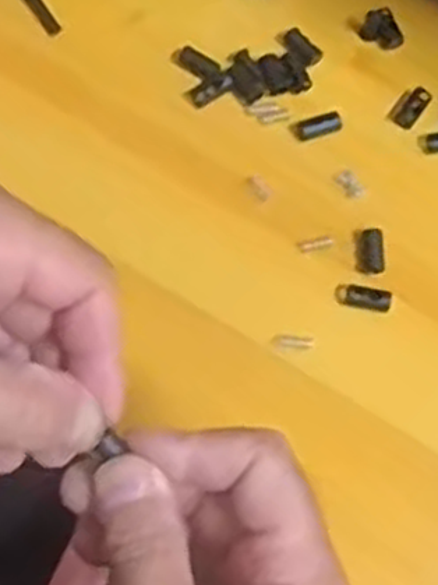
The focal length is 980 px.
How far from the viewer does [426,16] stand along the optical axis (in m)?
0.453

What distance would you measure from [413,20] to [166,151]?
13.1cm

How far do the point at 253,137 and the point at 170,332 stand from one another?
0.095 m

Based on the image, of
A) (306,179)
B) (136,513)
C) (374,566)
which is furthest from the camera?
(306,179)

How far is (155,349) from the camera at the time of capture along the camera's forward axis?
40.7 cm

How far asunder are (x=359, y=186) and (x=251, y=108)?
0.059 metres

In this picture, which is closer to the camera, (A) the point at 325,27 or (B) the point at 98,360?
(B) the point at 98,360

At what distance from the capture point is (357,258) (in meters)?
0.416

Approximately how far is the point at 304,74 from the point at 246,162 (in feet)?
0.165

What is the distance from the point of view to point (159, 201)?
0.422m

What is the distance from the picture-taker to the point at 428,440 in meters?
0.397

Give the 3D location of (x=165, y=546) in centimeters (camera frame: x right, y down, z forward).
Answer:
(-1.5, 7.3, 28.4)

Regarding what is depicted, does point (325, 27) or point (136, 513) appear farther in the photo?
point (325, 27)

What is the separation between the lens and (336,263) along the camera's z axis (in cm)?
41.6

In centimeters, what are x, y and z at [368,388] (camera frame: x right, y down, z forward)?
(6.1, 3.9, 40.2)

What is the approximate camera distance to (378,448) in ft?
1.306

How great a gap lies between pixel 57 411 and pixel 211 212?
0.166m

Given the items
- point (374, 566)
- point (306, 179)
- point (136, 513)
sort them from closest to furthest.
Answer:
point (136, 513), point (374, 566), point (306, 179)

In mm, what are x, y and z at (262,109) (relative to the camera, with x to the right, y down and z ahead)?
(20, -81, 437)

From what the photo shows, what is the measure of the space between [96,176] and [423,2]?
0.173 m

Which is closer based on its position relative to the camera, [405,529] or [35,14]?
[405,529]

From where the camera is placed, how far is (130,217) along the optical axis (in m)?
0.417

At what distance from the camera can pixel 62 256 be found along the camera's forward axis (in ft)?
0.930
